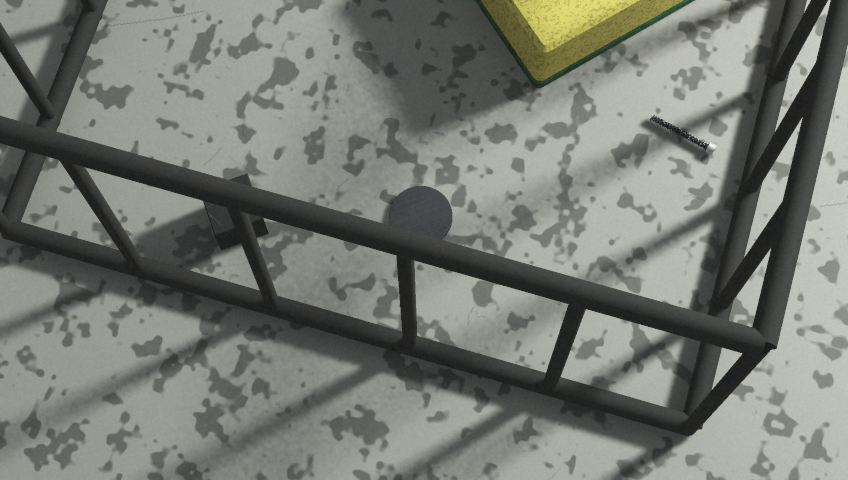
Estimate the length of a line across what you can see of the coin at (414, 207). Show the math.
Physical size ≈ 2.3 cm
Opposite edges: (393, 201), (451, 218)
Size in pixels = √((451 - 393)² + (218 - 201)²) = 60 px
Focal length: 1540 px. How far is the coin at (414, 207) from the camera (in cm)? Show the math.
Distance from the camera = focal length · physical size / size in pixels = 1540 · 2.3 / 60 = 59.0 cm
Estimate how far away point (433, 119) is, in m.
0.590
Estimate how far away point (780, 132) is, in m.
0.515
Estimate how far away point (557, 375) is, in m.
0.526
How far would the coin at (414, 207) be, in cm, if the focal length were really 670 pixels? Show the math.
Distance from the camera = focal length · physical size / size in pixels = 670 · 2.3 / 60 = 25.7 cm
